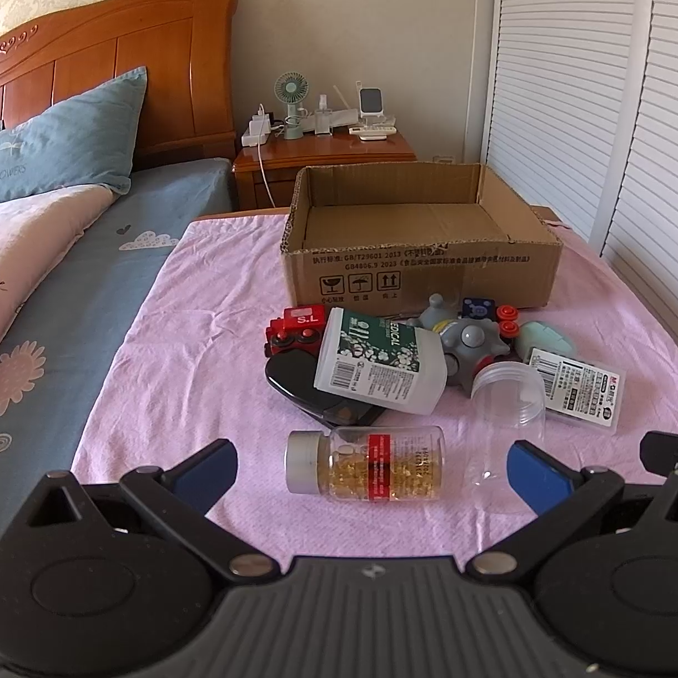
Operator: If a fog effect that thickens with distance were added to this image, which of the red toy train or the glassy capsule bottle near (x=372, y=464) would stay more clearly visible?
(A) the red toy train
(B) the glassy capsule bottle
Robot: B
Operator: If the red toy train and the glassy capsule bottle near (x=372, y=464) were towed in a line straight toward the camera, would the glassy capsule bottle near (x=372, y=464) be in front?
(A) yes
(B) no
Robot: A
